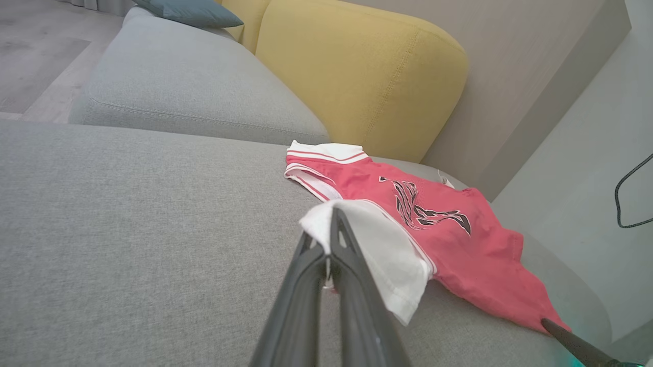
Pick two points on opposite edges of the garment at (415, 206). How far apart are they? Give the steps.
True size ≈ 40.1 cm
Endpoints: (325, 144), (548, 299)
Size in the image = √((548 - 325)² + (299 - 144)²) = 272 px
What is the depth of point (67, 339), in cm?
12.4
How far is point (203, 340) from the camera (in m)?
0.149
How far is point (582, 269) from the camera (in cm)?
70.9
